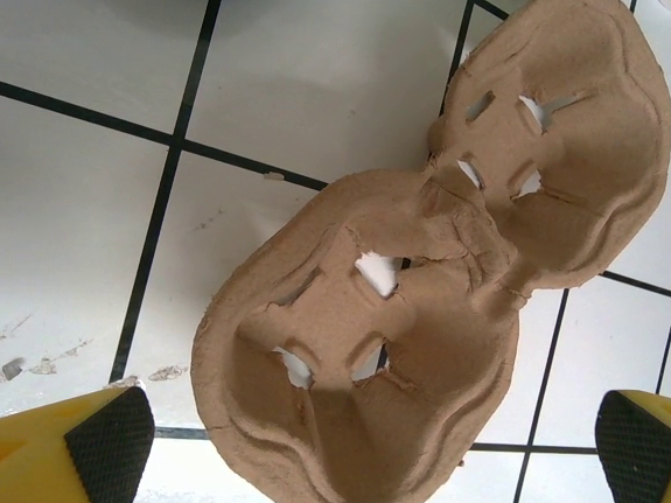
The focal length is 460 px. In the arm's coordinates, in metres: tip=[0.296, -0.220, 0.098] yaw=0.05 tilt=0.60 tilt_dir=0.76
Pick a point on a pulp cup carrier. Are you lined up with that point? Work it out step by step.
Pulp cup carrier: at (463, 253)
Going straight down, the gripper lands at: (265, 319)
Gap right in the picture ≈ 0.066 m
Gap up in the picture ≈ 0.024 m
Picture right, in the arm's axes = (cos(yaw), sin(yaw)) = (cos(0.05), sin(0.05)) = (0.999, 0.050)
Picture up, in the arm's axes = (-sin(yaw), cos(yaw)) = (-0.050, 0.999)
Move = gap right × picture right + gap up × picture up = 0.066 × (0.999, 0.050) + 0.024 × (-0.050, 0.999) = (0.065, 0.027) m
Target = tip + move = (0.296, -0.220) + (0.065, 0.027) = (0.361, -0.193) m
Length of the move = √(0.065² + 0.027²) = 0.070 m
Lined up (within 0.02 m)? 0.070 ≥ 0.02, so no
